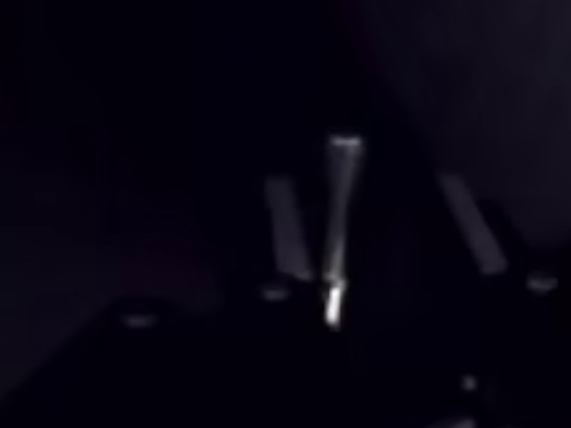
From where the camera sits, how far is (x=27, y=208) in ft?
0.562

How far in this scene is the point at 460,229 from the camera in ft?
0.525

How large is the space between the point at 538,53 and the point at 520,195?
0.030m

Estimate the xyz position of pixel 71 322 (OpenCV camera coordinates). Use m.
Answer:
(-0.040, 0.021, 0.185)

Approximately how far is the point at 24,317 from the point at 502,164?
94mm

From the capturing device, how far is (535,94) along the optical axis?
6.94 inches

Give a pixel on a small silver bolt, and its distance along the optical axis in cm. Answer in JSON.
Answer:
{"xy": [341, 221], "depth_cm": 17.7}

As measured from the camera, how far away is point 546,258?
19.8cm

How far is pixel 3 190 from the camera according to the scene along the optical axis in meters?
0.168

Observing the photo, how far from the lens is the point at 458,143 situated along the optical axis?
17.9cm

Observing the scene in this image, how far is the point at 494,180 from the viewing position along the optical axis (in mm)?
185

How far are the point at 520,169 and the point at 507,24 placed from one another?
0.030 m

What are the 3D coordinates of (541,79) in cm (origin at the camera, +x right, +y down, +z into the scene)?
(4.6, -2.4, 17.5)

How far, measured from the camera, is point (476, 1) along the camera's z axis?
0.541ft
